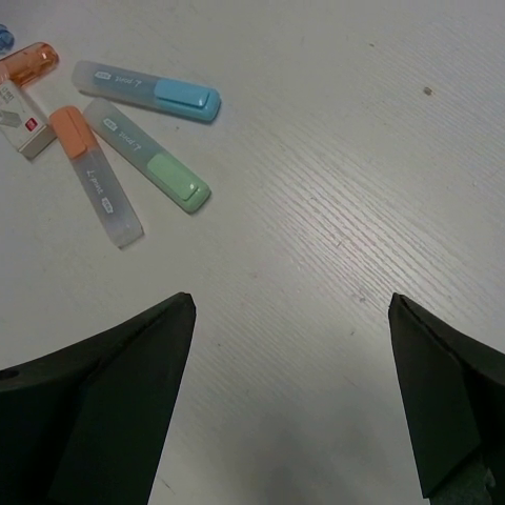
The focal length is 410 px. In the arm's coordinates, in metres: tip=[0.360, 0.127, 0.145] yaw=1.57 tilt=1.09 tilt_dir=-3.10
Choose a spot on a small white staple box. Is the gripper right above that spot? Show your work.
Small white staple box: at (12, 110)
Going straight down, the gripper lands at: (317, 321)
Gap right in the picture ≈ -0.232 m
Gap up in the picture ≈ 0.158 m
Picture right, in the arm's axes = (cos(yaw), sin(yaw)) = (cos(1.57), sin(1.57)) = (0.001, 1.000)
Picture up, in the arm's axes = (-sin(yaw), cos(yaw)) = (-1.000, 0.001)
Move = gap right × picture right + gap up × picture up = -0.232 × (0.001, 1.000) + 0.158 × (-1.000, 0.001) = (-0.158, -0.232) m
Goal = tip + move = (0.360, 0.127) + (-0.158, -0.232) = (0.202, -0.105) m
Length of the move = √((-0.158)² + (-0.232)²) = 0.281 m
Lined up (within 0.02 m)? 0.281 ≥ 0.02, so no
